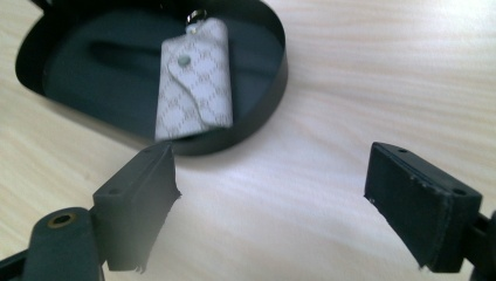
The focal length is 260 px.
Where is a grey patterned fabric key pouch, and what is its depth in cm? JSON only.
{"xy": [195, 104], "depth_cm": 18.7}
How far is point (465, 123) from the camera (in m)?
0.165
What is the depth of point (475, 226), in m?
0.066
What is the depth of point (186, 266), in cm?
16.8
